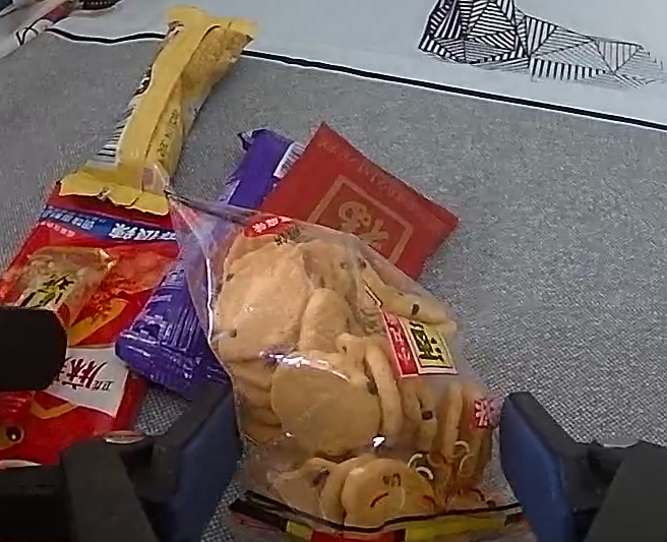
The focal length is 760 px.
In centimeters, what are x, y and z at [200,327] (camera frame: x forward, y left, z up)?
(19.1, 3.4, -1.5)

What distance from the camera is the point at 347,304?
0.460 feet

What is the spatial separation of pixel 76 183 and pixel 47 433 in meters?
0.100

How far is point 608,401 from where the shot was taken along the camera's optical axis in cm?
19.3

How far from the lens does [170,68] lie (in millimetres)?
274

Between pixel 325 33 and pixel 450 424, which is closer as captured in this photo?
pixel 450 424

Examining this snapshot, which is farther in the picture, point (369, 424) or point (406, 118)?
point (406, 118)

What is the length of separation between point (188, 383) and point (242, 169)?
0.078m

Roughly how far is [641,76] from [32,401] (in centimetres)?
29.5

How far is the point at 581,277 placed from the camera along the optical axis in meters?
0.231

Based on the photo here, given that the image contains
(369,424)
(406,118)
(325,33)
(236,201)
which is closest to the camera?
(369,424)

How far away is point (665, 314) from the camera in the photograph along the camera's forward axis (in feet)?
0.713

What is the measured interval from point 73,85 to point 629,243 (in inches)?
9.44

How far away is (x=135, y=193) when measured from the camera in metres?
0.244

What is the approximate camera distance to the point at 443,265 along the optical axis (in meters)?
0.236

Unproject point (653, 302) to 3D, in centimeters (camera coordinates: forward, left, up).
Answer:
(22.1, -9.9, -1.1)

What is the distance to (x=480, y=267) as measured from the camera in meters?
0.235

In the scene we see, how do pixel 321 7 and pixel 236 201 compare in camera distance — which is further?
pixel 321 7

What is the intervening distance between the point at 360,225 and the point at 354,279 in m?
0.078

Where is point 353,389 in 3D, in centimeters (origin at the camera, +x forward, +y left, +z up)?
(12.7, -0.3, -2.0)

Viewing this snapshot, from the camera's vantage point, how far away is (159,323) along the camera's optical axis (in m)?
0.191

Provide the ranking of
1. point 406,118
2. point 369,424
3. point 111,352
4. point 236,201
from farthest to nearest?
point 406,118 > point 236,201 > point 111,352 > point 369,424

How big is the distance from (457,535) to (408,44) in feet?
0.904
